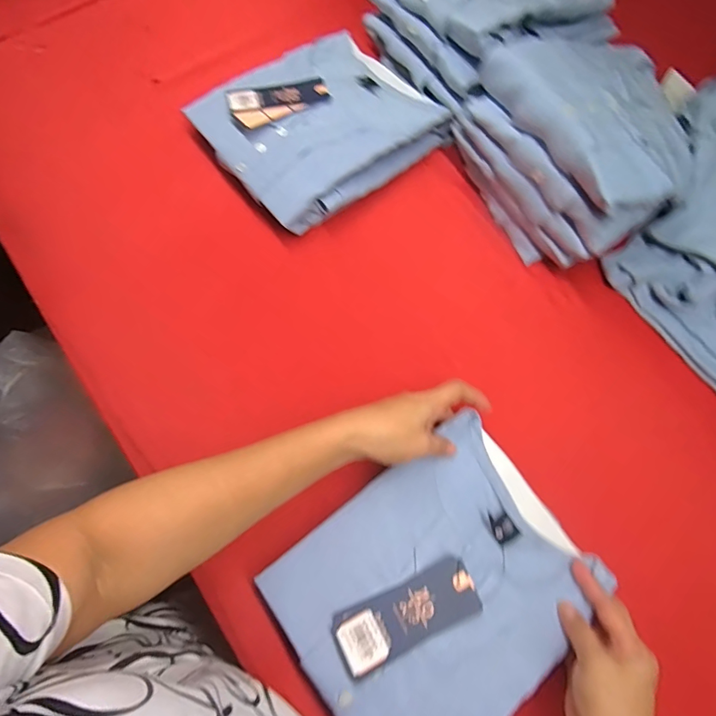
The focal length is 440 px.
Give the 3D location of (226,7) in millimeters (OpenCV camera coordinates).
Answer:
(-198, -527, 656)

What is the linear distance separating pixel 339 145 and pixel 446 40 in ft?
0.550

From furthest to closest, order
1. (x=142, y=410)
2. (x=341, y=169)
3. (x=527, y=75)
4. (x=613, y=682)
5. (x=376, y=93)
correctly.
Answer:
(x=142, y=410) > (x=376, y=93) > (x=341, y=169) > (x=527, y=75) > (x=613, y=682)

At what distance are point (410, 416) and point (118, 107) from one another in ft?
1.801

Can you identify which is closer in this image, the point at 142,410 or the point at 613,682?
the point at 613,682

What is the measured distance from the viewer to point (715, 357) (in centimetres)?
48.6

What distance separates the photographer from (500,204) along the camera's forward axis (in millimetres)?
520

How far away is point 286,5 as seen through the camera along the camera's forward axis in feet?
2.206

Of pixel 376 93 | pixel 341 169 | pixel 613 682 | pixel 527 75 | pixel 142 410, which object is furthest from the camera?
pixel 142 410

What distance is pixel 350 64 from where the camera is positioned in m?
0.568

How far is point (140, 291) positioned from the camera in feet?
1.930

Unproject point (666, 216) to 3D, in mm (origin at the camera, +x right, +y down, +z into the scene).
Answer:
(353, -161, 498)

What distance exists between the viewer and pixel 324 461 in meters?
0.351

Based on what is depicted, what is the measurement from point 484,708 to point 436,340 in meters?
0.385

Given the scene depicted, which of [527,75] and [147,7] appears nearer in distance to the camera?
[527,75]

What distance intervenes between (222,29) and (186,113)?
0.694 feet

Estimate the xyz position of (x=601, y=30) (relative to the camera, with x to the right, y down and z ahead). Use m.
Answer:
(0.315, -0.423, 0.562)

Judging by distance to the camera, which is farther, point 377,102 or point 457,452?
point 377,102

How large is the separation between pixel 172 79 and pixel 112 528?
565 millimetres

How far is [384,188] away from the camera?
538 mm

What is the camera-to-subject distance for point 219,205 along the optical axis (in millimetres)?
577

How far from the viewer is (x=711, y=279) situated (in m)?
0.473

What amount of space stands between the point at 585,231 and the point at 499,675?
0.412 meters
